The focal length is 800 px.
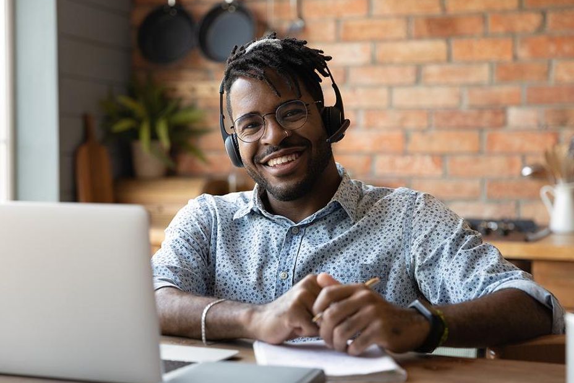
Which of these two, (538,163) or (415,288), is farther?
(538,163)

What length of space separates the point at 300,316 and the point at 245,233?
0.62 metres

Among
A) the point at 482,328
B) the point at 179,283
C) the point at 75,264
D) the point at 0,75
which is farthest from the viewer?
the point at 0,75

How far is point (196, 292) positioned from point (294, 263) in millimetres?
232

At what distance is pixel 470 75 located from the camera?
3.26 meters

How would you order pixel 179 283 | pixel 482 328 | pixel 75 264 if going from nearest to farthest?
pixel 75 264, pixel 482 328, pixel 179 283

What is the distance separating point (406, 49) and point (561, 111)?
665 mm

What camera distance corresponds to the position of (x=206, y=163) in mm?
3559

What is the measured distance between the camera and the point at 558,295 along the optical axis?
107 inches

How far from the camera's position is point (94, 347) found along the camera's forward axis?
1116 mm

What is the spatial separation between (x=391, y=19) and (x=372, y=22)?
3.1 inches

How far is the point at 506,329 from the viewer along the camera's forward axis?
1.45 metres

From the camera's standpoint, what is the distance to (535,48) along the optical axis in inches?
126

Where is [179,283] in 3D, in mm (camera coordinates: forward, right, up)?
(1713, -231, -197)

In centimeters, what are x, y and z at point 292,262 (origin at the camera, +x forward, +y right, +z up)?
(182, 1, -16)

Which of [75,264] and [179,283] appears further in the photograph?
[179,283]

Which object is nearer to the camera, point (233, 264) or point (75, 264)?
point (75, 264)

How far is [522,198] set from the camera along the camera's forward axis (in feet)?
10.7

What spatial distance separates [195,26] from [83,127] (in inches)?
26.4

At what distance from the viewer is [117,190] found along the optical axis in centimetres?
348

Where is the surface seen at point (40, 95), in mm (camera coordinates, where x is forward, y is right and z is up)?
(3160, -974, 378)

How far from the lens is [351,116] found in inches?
134

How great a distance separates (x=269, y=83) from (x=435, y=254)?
0.53 m
